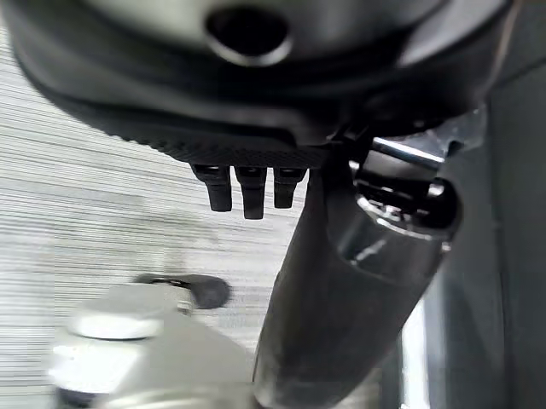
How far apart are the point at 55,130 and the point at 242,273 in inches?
18.04

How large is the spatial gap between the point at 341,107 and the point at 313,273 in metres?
0.053

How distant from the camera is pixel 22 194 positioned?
0.459 meters

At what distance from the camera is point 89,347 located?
0.217 metres

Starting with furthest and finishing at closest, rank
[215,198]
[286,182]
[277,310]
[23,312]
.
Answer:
[23,312] → [215,198] → [286,182] → [277,310]

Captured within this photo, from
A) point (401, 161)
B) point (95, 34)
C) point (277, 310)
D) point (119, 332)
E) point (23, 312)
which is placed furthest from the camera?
point (23, 312)

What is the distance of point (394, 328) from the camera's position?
0.291ft

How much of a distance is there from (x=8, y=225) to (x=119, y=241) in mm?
176

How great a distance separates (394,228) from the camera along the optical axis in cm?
7.1

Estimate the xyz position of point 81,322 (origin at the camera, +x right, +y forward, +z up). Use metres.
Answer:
(-0.180, 0.228, -0.096)

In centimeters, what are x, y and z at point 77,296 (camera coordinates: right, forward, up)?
(-38.6, 47.9, -15.3)

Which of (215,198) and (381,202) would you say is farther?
(215,198)

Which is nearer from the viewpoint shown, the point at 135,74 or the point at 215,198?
the point at 135,74

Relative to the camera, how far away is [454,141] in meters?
0.074

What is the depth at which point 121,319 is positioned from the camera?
0.235 meters

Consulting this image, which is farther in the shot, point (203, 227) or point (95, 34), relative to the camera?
point (203, 227)

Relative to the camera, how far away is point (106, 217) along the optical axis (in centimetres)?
50.4

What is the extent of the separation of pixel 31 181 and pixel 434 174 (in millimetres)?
639

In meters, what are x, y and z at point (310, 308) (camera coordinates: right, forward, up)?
(0.009, 0.093, -0.034)

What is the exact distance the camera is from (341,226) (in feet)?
0.250

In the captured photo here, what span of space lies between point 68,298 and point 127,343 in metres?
0.366

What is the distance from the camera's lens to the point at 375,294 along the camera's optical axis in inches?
3.21

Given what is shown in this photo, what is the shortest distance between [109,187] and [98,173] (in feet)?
0.105
